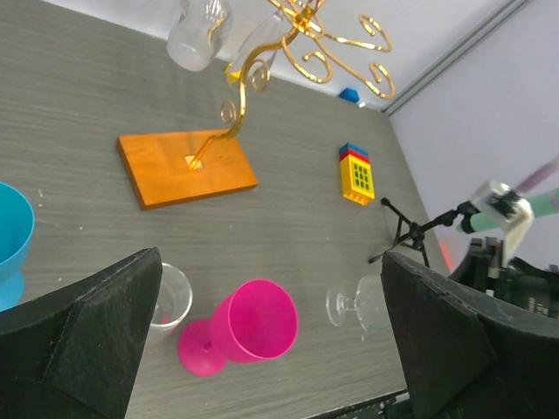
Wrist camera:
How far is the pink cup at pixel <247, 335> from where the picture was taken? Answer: Roughly 0.45 m.
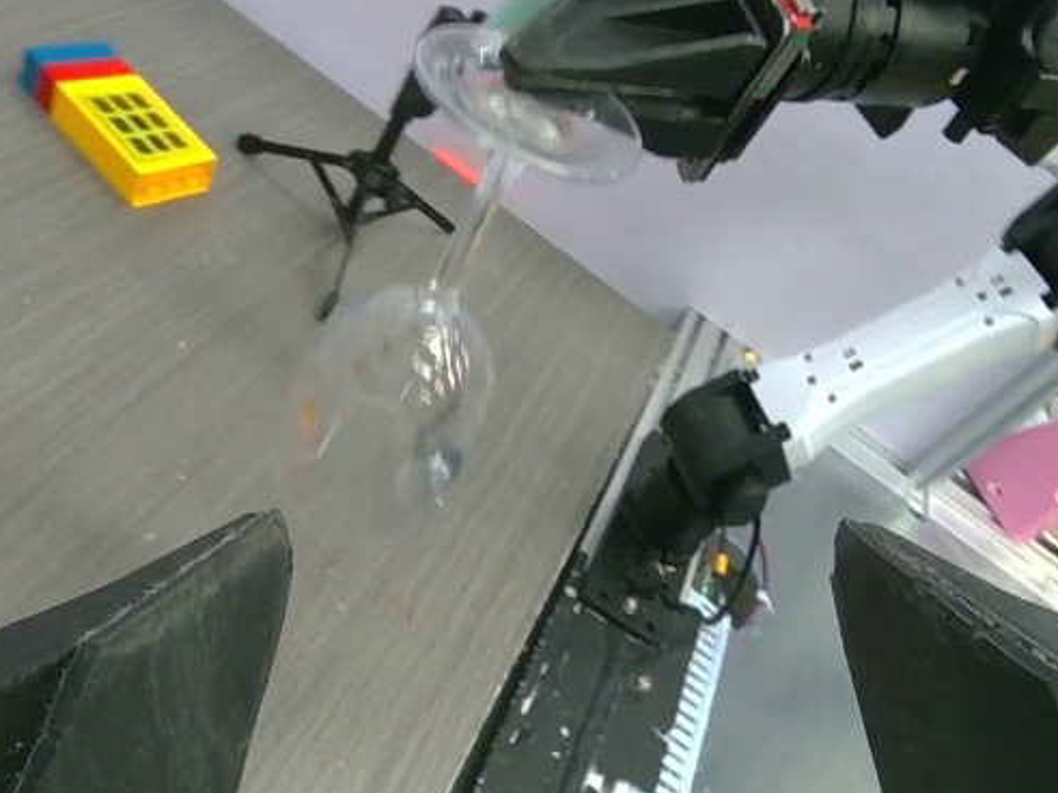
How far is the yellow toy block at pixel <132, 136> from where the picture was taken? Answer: Roughly 0.65 m.
